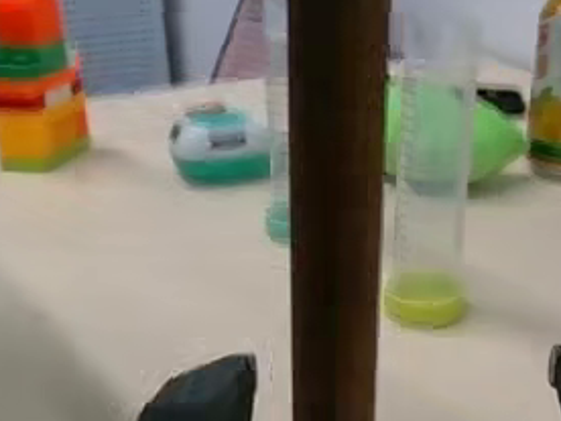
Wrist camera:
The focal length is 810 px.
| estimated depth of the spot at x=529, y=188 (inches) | 21.3 |
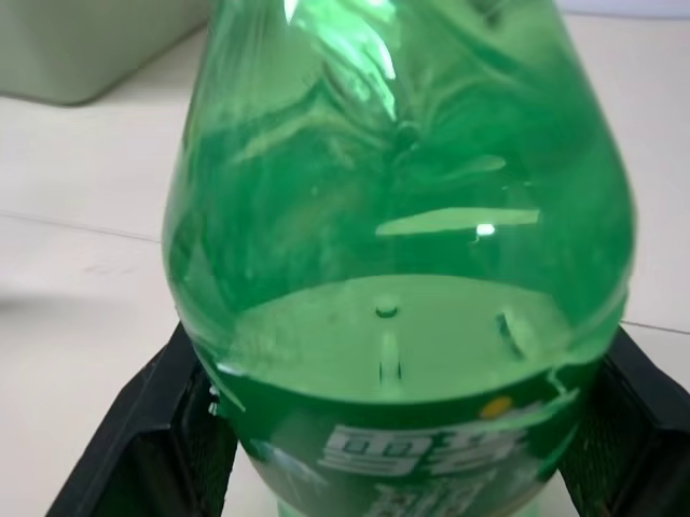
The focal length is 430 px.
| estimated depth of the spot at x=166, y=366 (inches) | 2.7 |
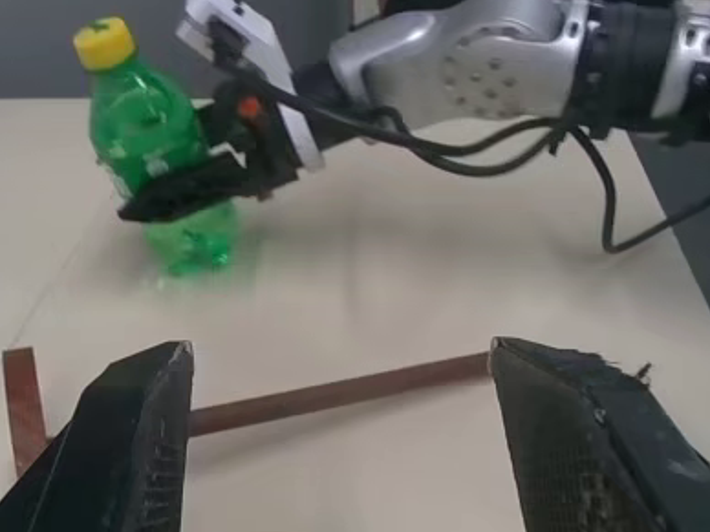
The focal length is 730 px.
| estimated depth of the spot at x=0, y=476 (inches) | 13.2 |
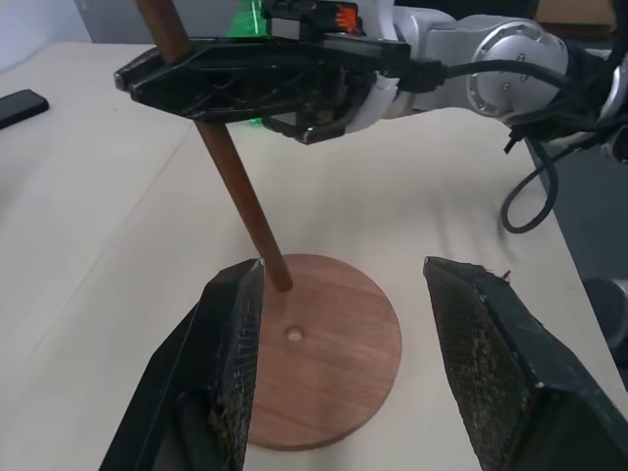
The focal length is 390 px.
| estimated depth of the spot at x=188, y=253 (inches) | 13.3 |
